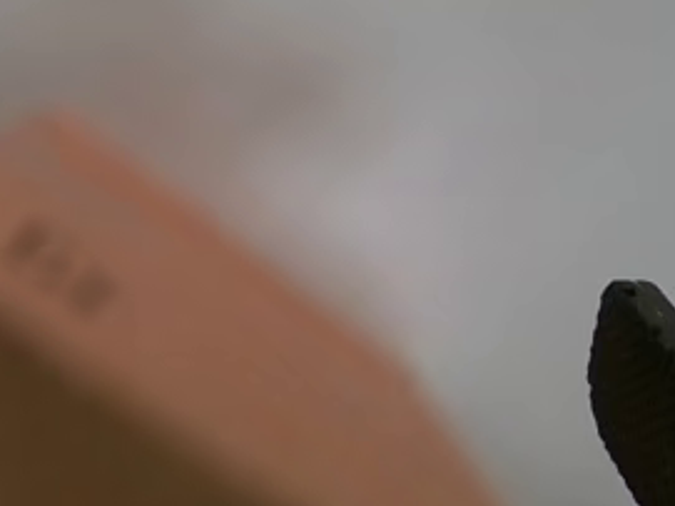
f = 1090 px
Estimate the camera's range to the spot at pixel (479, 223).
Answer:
That's 41.3 cm.
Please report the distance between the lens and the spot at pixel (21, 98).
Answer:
36.2 cm from the camera.
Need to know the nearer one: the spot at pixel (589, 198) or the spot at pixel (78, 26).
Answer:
The spot at pixel (78, 26), it seems.
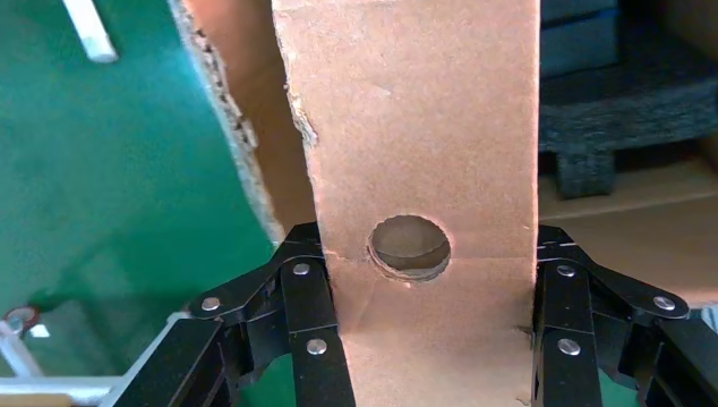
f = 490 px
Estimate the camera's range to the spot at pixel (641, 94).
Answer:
That's 34.4 cm.
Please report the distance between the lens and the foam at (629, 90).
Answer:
35.1 cm from the camera.
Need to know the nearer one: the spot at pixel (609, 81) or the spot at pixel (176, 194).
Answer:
The spot at pixel (609, 81), it seems.
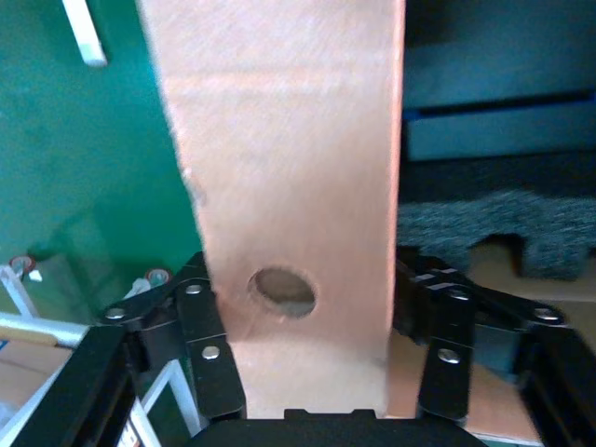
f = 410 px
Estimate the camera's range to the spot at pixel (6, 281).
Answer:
That's 109.0 cm.
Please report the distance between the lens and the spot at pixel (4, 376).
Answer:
85.8 cm from the camera.
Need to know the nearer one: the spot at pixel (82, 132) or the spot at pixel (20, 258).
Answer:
The spot at pixel (82, 132), it seems.
